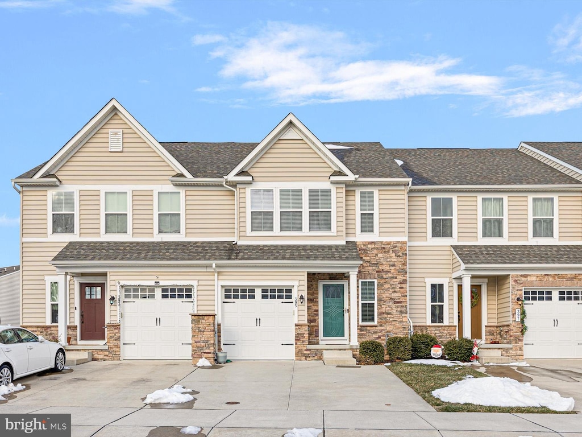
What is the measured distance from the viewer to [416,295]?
2402 centimetres

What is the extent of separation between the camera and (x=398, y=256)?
23.1m

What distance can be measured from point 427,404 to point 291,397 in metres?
3.06

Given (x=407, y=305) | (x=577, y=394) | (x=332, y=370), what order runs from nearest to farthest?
(x=577, y=394)
(x=332, y=370)
(x=407, y=305)

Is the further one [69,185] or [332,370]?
[69,185]

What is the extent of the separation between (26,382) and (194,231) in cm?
819

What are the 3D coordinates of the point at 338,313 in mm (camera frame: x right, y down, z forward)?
(1706, 3422, 23000)

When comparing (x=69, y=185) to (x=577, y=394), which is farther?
(x=69, y=185)

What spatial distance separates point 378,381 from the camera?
1714 centimetres

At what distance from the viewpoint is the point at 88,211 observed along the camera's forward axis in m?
23.2

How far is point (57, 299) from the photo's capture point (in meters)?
23.1

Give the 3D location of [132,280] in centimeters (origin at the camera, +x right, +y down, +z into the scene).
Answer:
(-542, 212, 2184)

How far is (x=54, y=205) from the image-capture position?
23.3 m

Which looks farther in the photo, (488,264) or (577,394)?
(488,264)

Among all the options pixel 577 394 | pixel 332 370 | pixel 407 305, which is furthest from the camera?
pixel 407 305

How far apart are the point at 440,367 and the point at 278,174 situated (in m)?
8.64

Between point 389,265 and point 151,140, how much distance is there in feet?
31.9

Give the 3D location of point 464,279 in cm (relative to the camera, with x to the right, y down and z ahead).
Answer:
(613, 214, 2261)

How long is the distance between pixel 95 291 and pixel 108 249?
2106 mm

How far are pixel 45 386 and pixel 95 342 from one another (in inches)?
268

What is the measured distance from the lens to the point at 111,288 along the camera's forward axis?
2186 centimetres

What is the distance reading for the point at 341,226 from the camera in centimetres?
2278

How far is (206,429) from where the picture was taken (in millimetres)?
11172
